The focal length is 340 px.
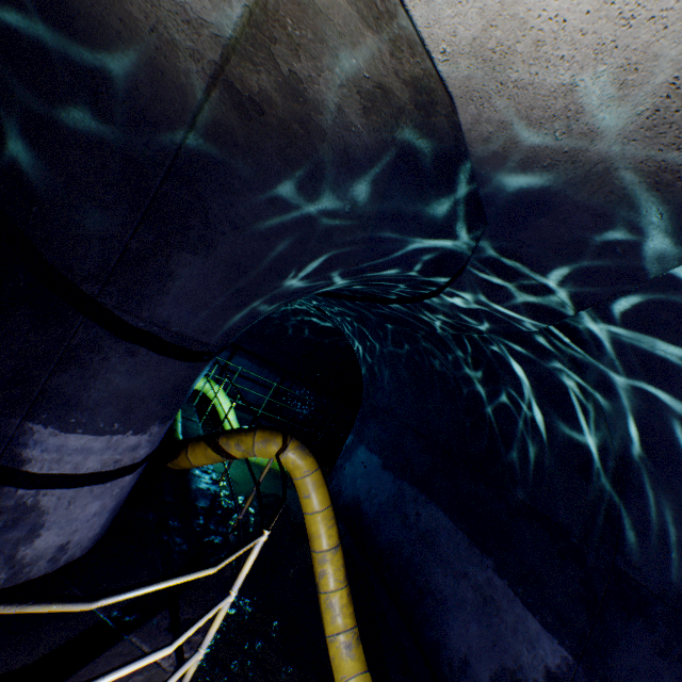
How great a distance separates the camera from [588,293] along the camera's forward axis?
212cm

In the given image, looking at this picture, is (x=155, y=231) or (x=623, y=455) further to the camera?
(x=623, y=455)

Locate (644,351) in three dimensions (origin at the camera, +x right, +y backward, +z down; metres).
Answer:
(2.07, -2.32, 0.07)

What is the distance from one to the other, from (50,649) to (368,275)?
369 centimetres

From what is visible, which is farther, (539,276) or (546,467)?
(546,467)

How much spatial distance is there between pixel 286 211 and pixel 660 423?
3.11 meters

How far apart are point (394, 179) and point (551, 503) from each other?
4.05m

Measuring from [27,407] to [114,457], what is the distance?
80 cm

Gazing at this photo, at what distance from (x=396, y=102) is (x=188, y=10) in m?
0.93

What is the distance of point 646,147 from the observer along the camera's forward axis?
115 centimetres

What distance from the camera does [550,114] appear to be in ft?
3.97

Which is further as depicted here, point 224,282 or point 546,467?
point 546,467

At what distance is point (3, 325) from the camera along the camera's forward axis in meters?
2.15

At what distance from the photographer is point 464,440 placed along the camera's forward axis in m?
5.71

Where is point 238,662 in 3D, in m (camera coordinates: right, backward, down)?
(-1.08, -3.58, 3.38)

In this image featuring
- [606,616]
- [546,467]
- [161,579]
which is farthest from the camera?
[546,467]

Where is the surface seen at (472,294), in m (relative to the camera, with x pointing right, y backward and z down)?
(1.18, -3.05, -0.41)

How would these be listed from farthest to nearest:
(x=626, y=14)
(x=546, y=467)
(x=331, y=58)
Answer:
(x=546, y=467) > (x=331, y=58) > (x=626, y=14)

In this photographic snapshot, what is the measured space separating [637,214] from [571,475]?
10.8 ft

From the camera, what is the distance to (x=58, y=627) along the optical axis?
2.46m

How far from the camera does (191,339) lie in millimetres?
2838

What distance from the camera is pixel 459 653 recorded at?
426 centimetres

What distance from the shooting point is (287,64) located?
4.92 ft
